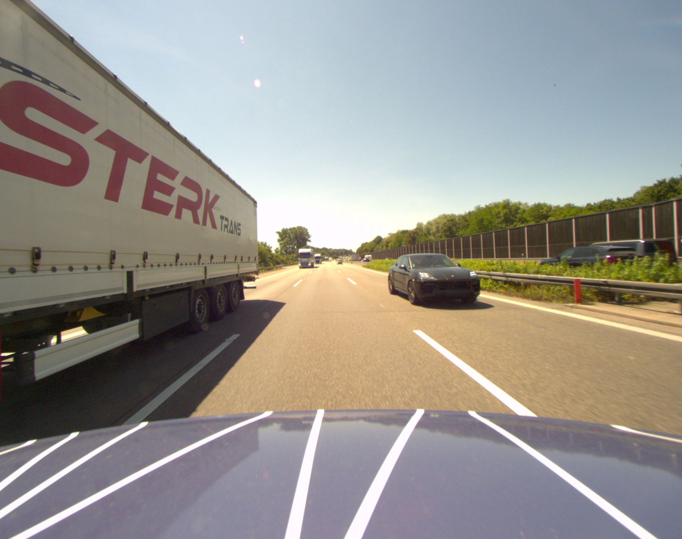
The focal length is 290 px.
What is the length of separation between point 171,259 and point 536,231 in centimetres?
4694

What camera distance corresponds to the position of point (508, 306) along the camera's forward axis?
10316 millimetres

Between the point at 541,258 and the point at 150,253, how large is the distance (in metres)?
46.8

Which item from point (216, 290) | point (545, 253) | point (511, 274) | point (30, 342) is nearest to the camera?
point (30, 342)

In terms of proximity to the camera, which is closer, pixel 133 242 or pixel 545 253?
pixel 133 242

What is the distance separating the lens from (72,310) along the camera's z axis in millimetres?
3008

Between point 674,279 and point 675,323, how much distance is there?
7.84 feet

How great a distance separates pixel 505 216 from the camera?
214ft

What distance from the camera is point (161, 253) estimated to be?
4.68m

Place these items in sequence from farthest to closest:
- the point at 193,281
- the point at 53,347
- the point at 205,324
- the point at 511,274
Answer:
the point at 511,274
the point at 205,324
the point at 193,281
the point at 53,347

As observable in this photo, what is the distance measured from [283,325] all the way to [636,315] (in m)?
8.69

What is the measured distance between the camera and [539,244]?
4125 centimetres

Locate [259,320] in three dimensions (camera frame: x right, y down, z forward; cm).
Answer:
(-239, 143, 823)

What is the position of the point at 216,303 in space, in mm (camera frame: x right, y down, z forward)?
(-3293, 885, 7446)

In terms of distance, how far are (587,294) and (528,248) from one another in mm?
40074

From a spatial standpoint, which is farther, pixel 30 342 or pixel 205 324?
pixel 205 324

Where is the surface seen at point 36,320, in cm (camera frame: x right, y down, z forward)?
(-291, 48, 259)

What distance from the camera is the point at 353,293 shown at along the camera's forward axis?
49.7ft

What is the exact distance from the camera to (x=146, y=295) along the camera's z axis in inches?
171

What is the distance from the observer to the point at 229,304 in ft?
27.7

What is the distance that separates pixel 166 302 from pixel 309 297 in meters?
7.89

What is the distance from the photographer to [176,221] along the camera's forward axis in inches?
209

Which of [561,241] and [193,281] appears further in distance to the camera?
[561,241]
